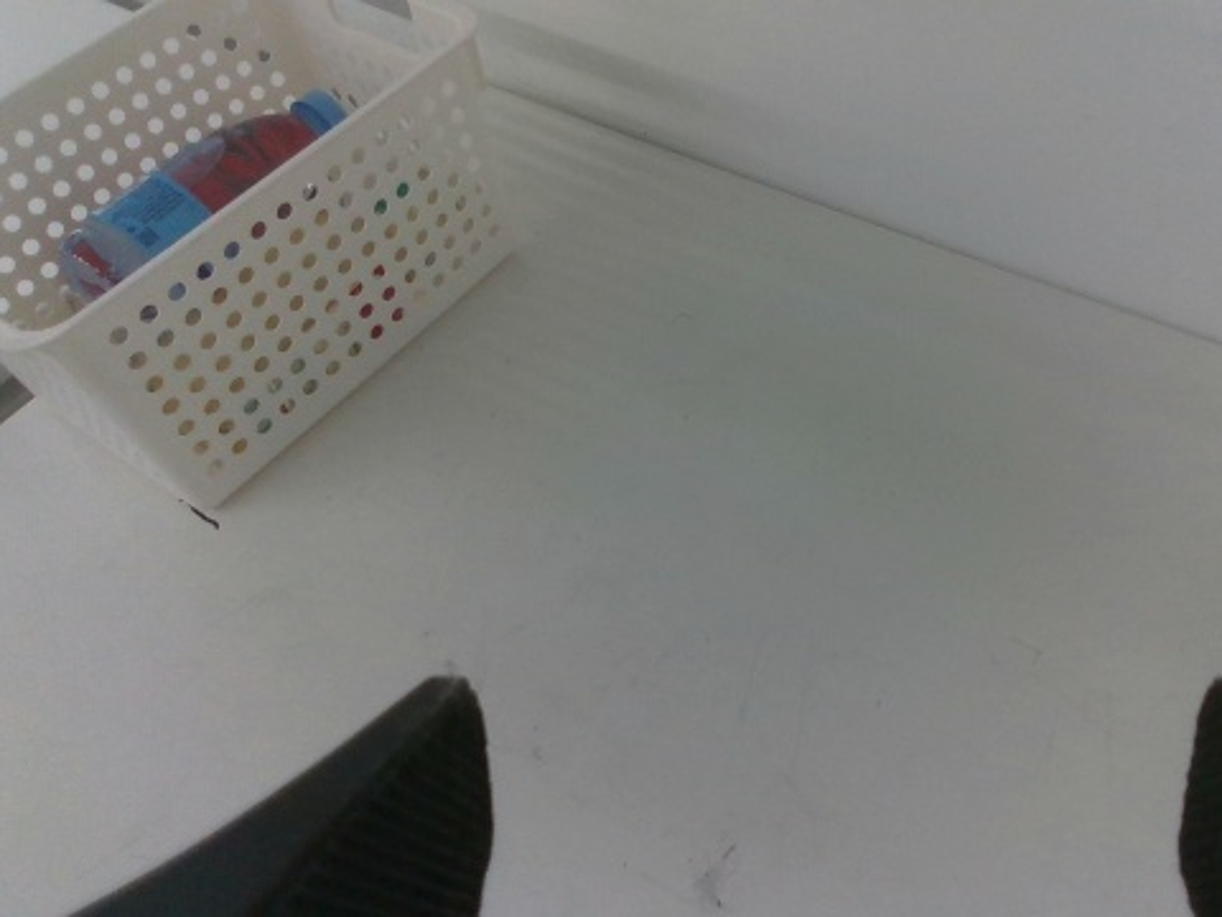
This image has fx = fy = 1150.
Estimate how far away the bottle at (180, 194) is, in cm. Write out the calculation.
True size ≈ 16.7 cm
Edge pixels: (66, 276), (322, 92)
Size in the image = sqrt((322 - 66)^2 + (276 - 92)^2) = 315 px
Distance from the camera = focal length * true size / size in the image = 1150 * 16.7 / 315 = 61.0 cm
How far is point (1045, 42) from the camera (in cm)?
55.6
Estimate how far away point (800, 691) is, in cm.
49.9
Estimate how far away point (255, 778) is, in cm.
49.4
